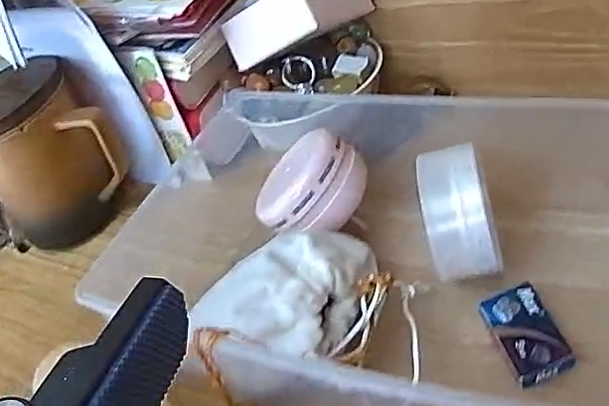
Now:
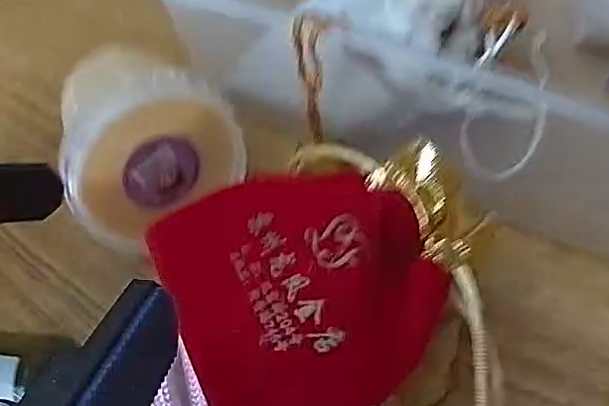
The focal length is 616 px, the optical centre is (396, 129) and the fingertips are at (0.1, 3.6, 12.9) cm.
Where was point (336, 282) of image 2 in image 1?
out of view
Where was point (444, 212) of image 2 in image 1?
out of view
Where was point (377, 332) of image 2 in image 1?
out of view
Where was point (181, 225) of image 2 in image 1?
out of view
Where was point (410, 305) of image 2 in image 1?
out of view
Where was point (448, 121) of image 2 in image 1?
[332, 389]
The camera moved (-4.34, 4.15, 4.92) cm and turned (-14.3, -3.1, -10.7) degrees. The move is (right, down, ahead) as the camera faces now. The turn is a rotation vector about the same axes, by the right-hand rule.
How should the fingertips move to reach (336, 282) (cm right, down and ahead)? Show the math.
Same point in image 1: out of view, so can't triangulate
Estimated depth ~ 13.9 cm
Right of the camera = (x - centre x) * depth / focal length = (336 - 396) * 13.9 / 616 = -1.4 cm
Down from the camera = (y - centre y) * depth / focal length = (282 - 129) * 13.9 / 616 = 3.5 cm
Offset = (right, down, depth) - fingertips = (-1.4, 3.5, 13.9) - (0.1, 3.6, 12.9) = (-1.5, -0.1, 1.0) cm
Between the fingers? maybe
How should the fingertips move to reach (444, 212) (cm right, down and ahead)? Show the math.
Same point in image 1: out of view, so can't triangulate
Estimated depth ~ 16.3 cm
Right of the camera = (x - centre x) * depth / focal length = (444 - 396) * 16.3 / 616 = 1.3 cm
Down from the camera = (y - centre y) * depth / focal length = (212 - 129) * 16.3 / 616 = 2.2 cm
Offset = (right, down, depth) - fingertips = (1.3, 2.2, 16.3) - (0.1, 3.6, 12.9) = (1.2, -1.4, 3.4) cm
Between the fingers? no
